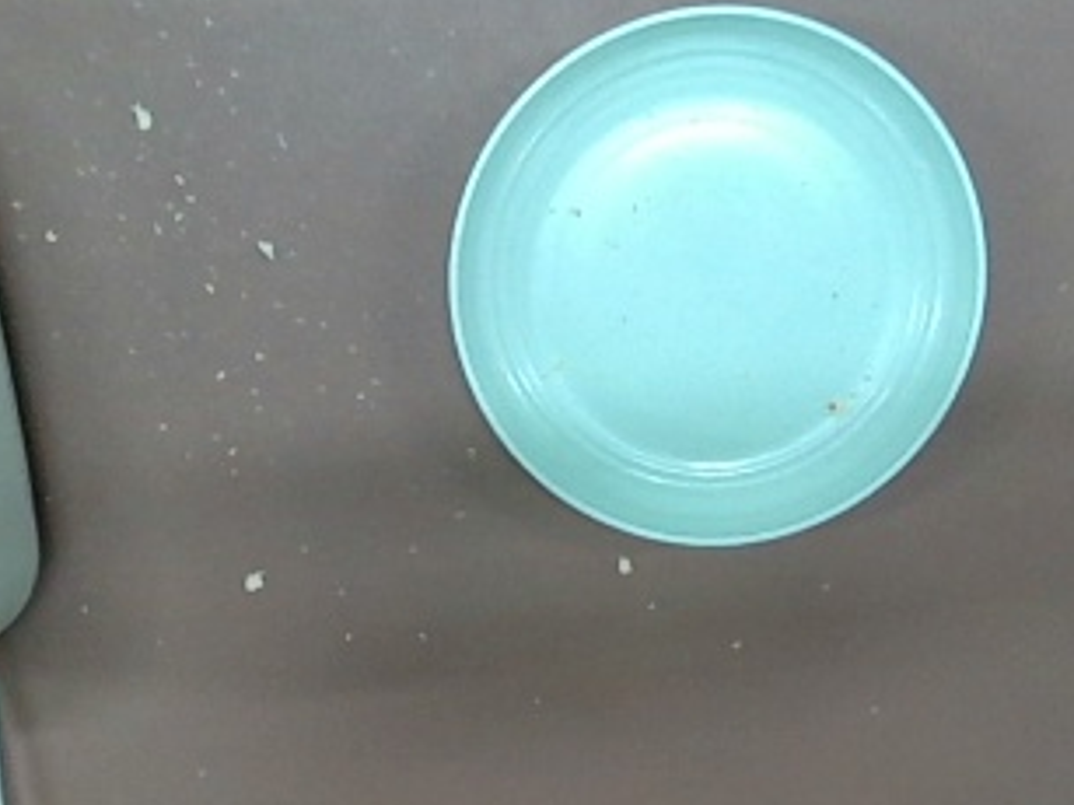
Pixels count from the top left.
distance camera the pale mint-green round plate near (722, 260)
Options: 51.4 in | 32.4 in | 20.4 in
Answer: 20.4 in
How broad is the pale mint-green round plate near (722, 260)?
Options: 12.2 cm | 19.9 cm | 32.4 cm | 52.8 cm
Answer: 19.9 cm
